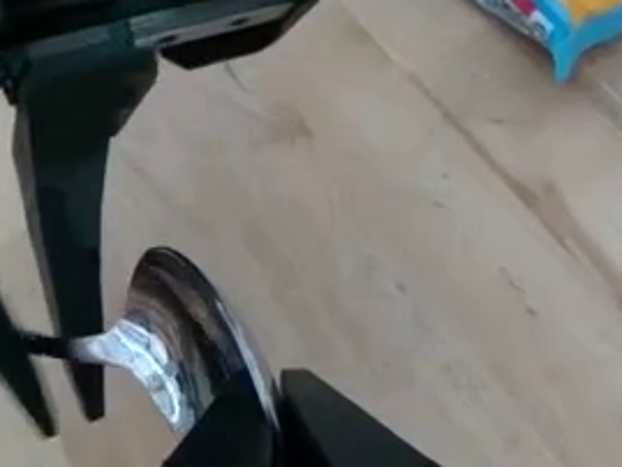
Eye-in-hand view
- Which is nearer to the camera, would you say: point (581, 445) or point (391, 461)?
- point (391, 461)
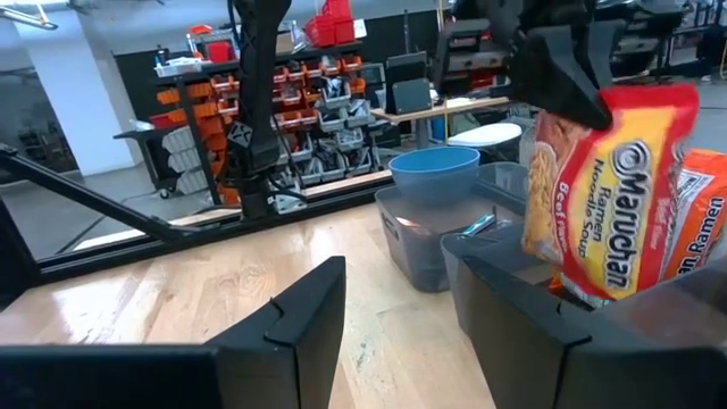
- Which is nearer to the camera, would you say: point (425, 142) or point (422, 61)?
- point (422, 61)
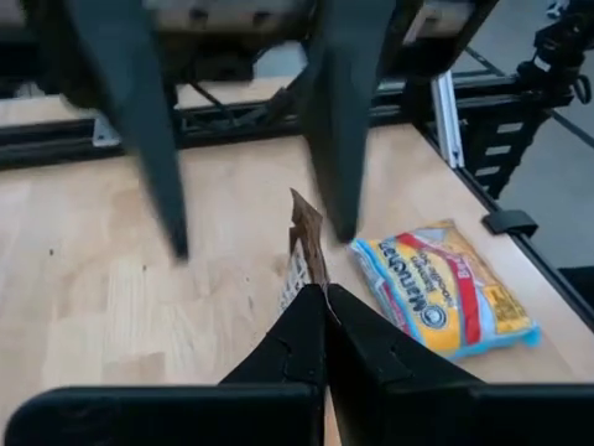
- Which is nearer to the camera, would you say: point (292, 29) or point (144, 109)?
- point (144, 109)
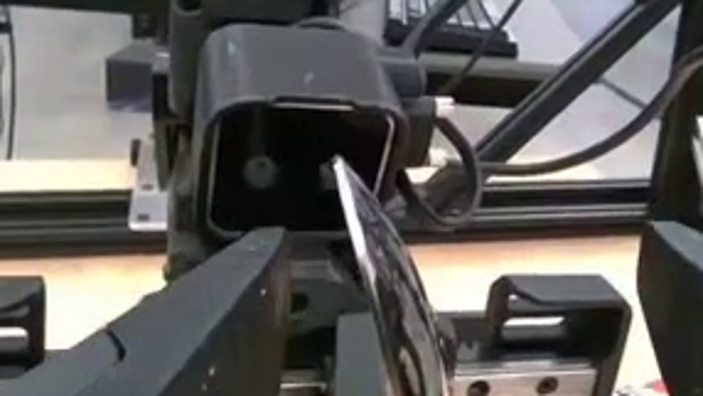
- Which is nearer to the camera, would you say: point (131, 298) or point (328, 252)?
- point (328, 252)
